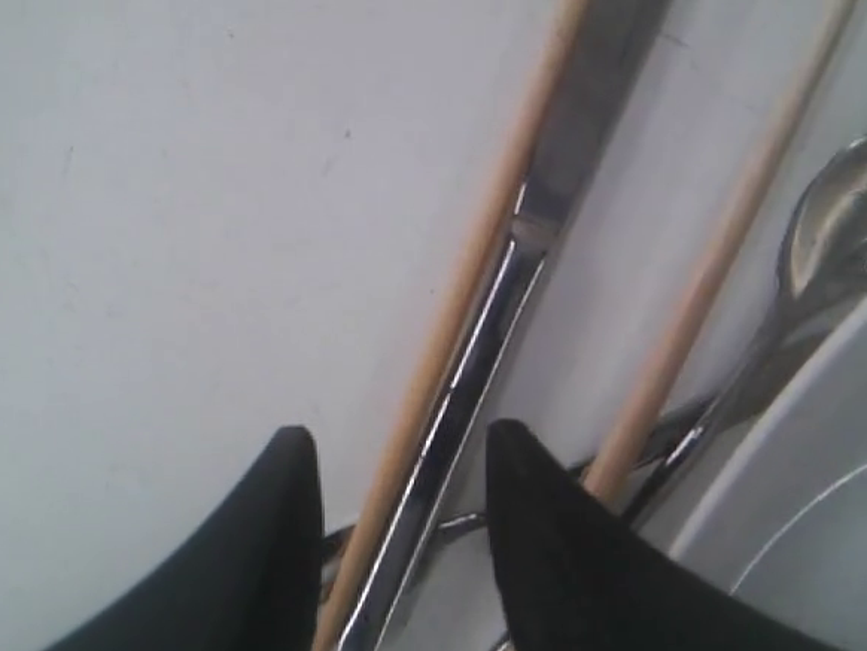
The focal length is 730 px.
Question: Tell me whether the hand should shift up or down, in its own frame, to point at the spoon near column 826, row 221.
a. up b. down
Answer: a

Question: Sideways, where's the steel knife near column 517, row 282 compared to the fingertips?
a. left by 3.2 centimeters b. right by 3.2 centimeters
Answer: b

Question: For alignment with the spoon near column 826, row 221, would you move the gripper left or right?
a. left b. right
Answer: b

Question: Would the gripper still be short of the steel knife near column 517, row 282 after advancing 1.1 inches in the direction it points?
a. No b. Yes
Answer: b

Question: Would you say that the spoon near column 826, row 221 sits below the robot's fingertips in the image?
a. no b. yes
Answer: a

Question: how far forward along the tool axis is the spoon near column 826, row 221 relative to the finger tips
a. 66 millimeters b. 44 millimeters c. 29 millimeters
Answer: a

